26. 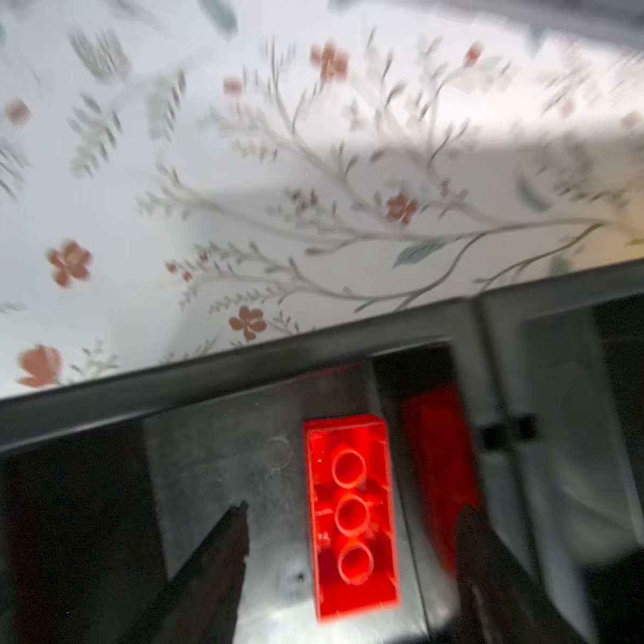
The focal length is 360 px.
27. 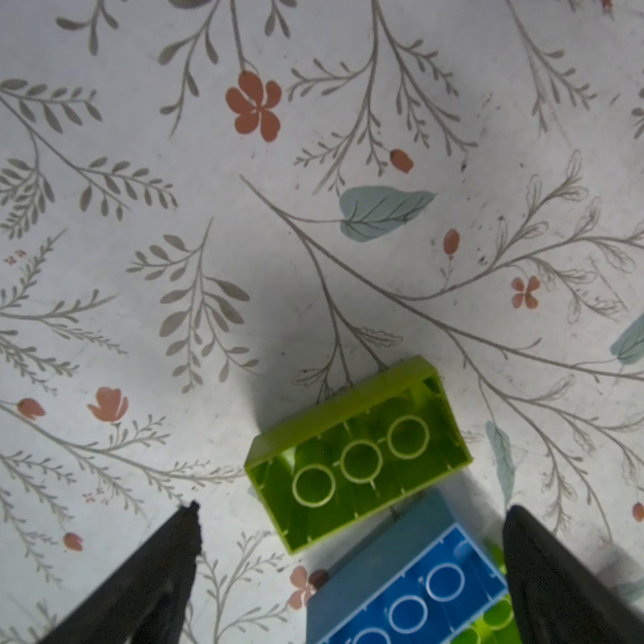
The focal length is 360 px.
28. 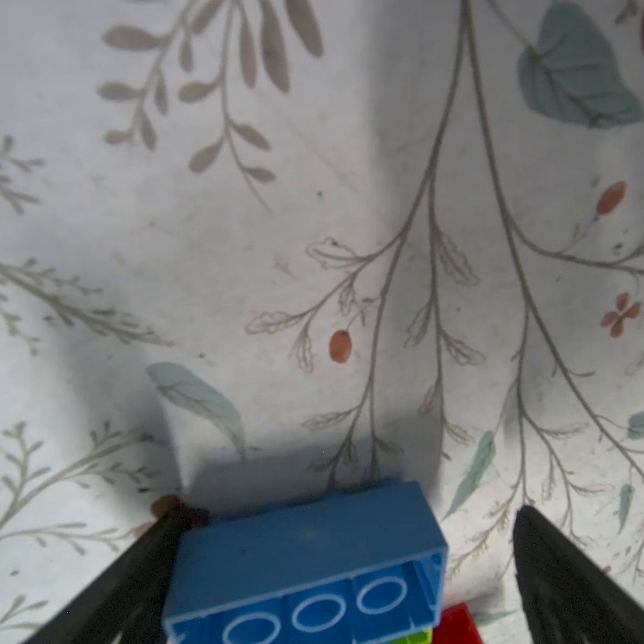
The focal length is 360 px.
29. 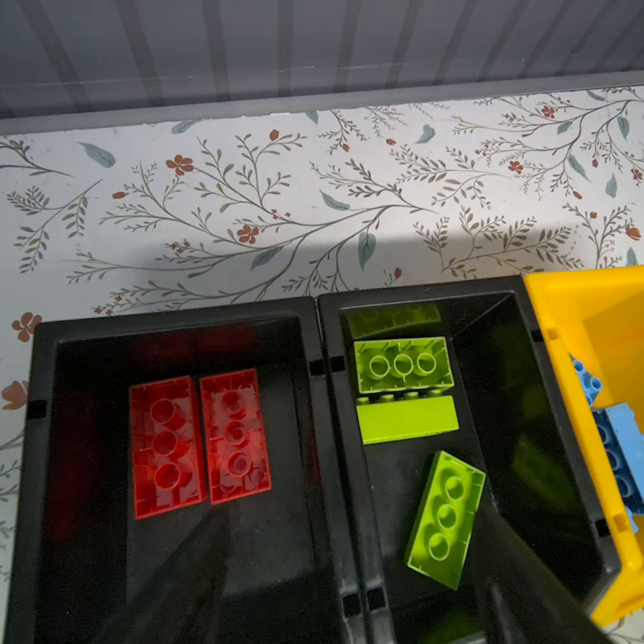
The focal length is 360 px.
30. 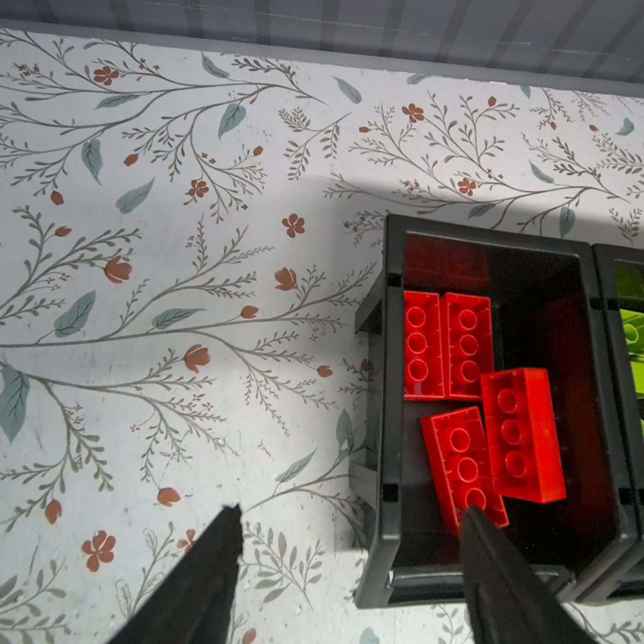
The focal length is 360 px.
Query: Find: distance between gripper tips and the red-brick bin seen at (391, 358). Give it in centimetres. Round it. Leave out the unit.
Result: 8
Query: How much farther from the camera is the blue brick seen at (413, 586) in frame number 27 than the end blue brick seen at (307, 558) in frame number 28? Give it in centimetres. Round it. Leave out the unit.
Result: 4
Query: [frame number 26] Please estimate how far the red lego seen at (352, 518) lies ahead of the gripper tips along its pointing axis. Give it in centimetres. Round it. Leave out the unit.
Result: 3
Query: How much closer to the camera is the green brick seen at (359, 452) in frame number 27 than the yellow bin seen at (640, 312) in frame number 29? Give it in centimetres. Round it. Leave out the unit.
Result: 13
